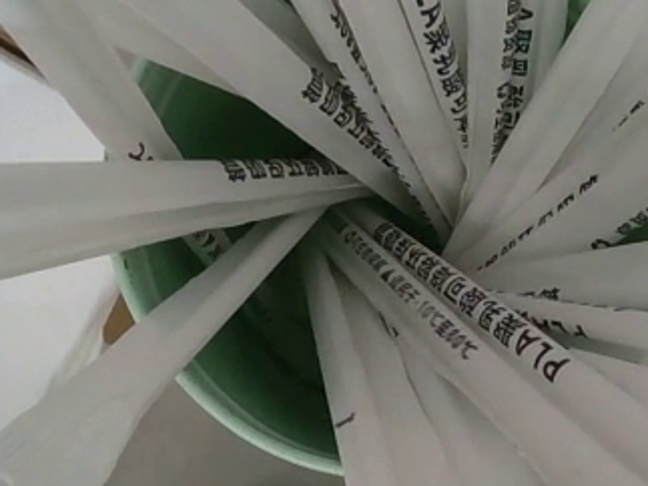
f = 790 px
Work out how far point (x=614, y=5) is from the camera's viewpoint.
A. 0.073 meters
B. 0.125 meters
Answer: B
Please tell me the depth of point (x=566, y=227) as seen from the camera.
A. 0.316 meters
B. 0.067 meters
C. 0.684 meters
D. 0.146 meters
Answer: D
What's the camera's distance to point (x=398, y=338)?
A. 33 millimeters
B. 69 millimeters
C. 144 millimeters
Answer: C
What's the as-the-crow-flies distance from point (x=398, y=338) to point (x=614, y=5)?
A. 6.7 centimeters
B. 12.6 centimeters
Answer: A
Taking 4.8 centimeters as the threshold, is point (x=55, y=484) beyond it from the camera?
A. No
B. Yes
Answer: B
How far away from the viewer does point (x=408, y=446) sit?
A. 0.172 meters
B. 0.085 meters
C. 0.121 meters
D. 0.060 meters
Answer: C
